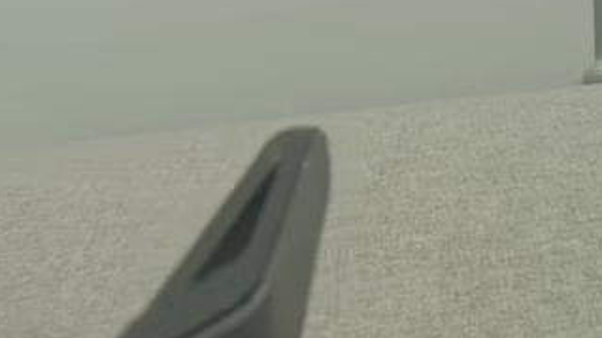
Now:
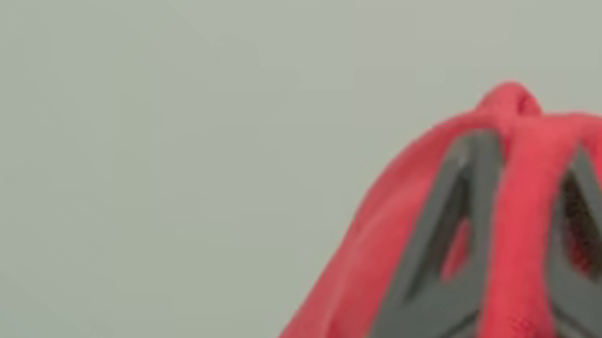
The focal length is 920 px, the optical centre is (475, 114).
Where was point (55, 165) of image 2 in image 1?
out of view
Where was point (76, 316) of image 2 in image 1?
out of view
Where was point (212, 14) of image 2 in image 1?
out of view
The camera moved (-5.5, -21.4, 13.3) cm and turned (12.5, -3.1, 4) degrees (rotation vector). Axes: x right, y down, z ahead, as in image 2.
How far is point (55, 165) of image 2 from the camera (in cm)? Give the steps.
In image 1: out of view, so can't triangulate
Depth ≈ 49.1 cm
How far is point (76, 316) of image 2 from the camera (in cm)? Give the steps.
In image 1: out of view, so can't triangulate
Depth ≈ 51.4 cm
